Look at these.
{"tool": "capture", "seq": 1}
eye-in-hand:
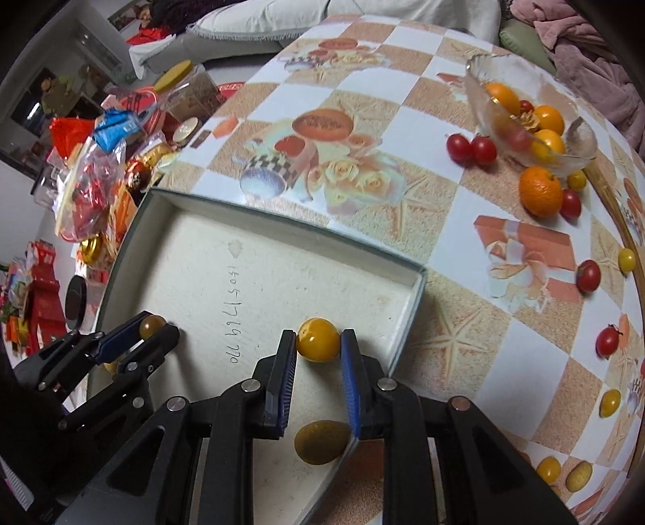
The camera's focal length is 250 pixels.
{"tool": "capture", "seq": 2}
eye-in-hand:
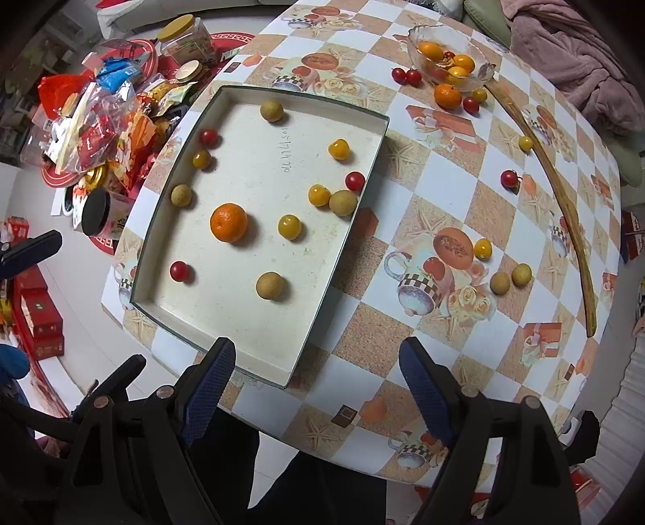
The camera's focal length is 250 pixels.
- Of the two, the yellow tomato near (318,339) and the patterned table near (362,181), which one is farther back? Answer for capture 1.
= patterned table
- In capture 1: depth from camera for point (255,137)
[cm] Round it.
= 19
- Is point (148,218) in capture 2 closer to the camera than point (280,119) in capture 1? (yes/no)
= No.
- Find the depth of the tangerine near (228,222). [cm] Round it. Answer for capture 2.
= 22
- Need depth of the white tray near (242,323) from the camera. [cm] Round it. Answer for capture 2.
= 25
